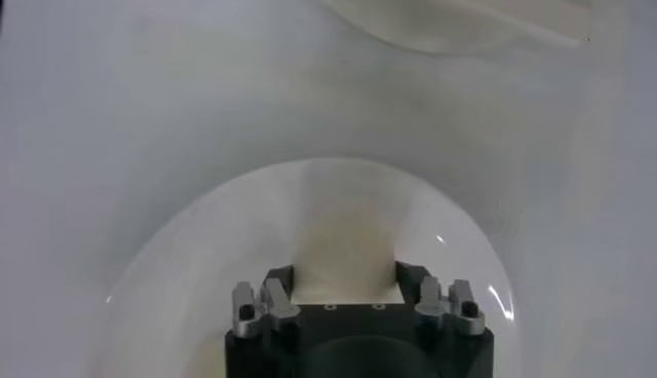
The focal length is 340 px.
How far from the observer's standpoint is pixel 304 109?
24.6 cm

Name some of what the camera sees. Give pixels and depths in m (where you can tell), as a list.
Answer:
- pale bun (344,241)
- plate (186,257): 0.225 m

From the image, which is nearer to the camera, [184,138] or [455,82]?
[184,138]

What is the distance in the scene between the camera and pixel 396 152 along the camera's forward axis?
0.263m

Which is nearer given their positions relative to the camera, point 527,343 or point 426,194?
point 426,194

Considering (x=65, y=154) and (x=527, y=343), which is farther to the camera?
(x=527, y=343)

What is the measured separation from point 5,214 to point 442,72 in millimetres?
318

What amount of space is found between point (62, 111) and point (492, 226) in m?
0.327

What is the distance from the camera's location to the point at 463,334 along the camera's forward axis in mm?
147

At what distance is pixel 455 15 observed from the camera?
26.5 cm

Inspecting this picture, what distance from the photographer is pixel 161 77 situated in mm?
225

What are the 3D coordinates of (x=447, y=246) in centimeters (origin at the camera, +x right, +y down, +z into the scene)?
(8.8, 3.8, 25.5)

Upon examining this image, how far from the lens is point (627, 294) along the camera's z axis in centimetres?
32.2

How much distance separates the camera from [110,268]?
0.225 metres

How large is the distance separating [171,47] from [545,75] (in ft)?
0.980

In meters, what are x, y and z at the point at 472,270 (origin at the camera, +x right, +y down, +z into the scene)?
(0.108, 0.058, 0.258)

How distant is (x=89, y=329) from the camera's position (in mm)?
223

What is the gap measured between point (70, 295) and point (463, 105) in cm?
31.6
